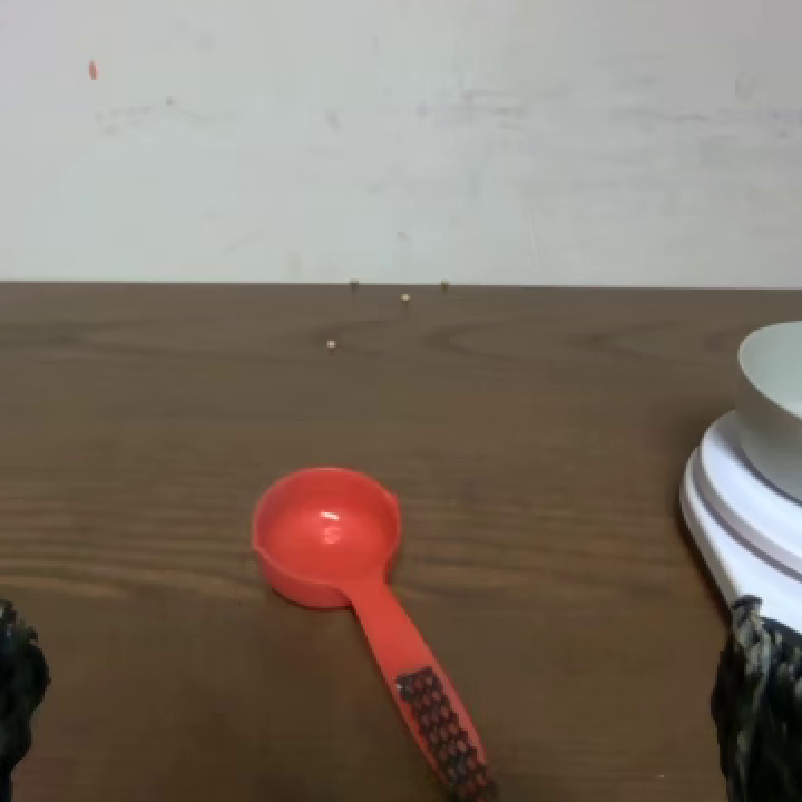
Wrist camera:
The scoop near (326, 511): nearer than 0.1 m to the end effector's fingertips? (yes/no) No.
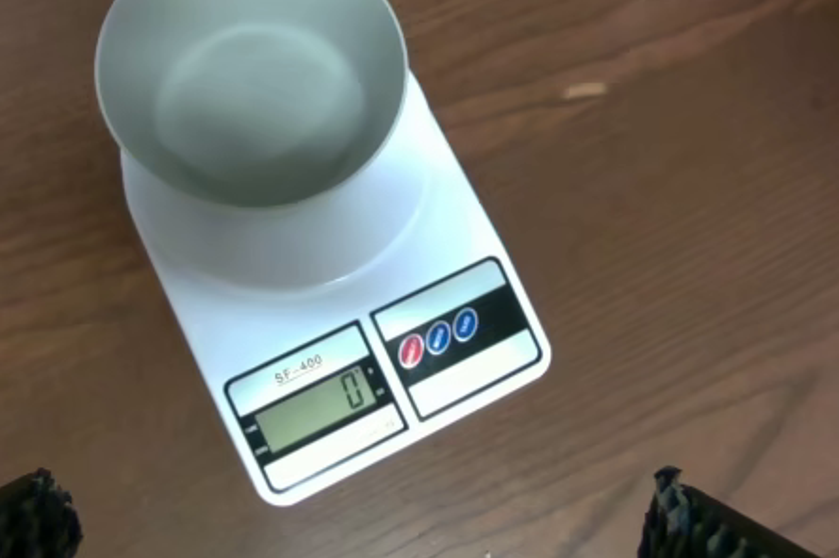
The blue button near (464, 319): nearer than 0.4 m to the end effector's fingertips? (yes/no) Yes.
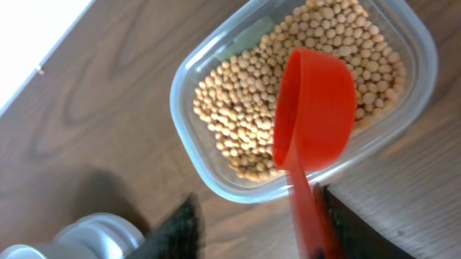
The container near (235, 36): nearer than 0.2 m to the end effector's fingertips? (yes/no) Yes.
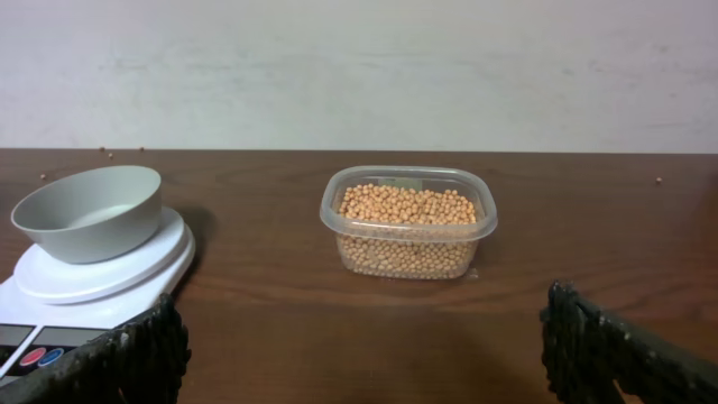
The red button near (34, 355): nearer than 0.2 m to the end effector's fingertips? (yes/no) No.
